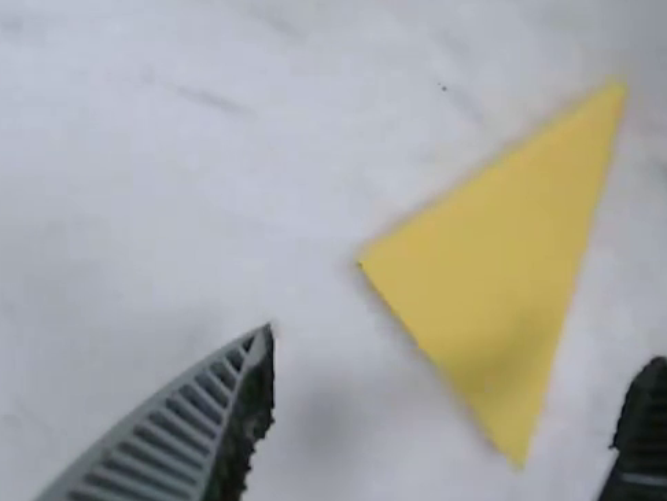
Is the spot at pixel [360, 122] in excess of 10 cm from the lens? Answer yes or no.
Yes
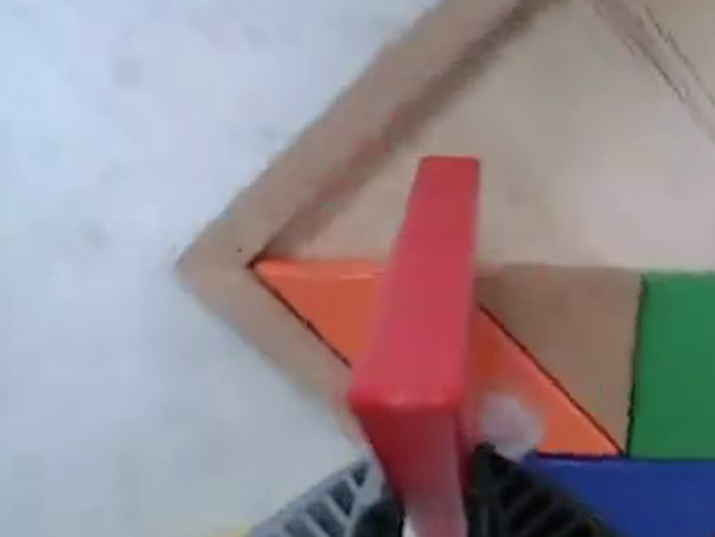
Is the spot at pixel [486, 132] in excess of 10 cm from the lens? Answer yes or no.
Yes
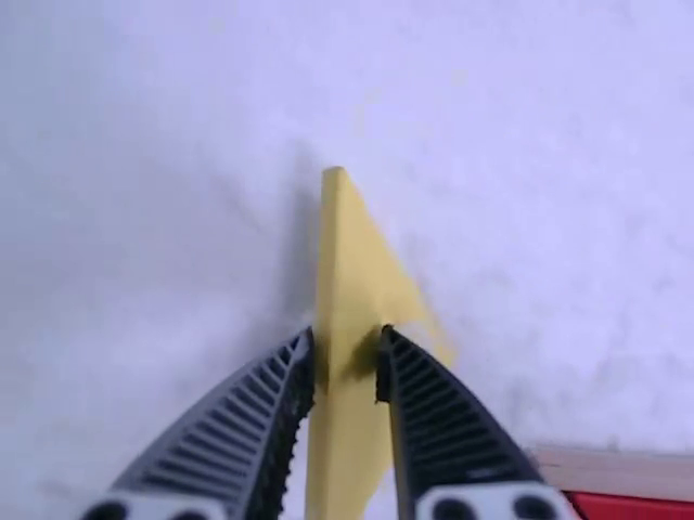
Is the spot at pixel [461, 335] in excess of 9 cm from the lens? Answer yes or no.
Yes
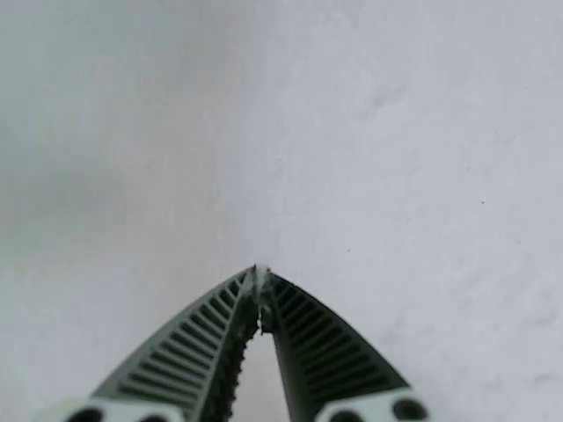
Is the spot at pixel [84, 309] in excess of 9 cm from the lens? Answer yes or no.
Yes
